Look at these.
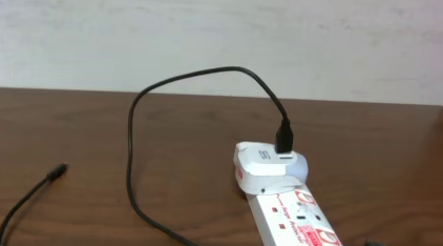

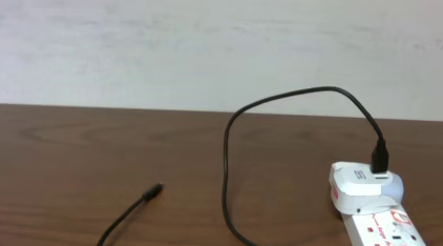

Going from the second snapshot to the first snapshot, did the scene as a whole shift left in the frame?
yes

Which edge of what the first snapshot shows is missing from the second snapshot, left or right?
right

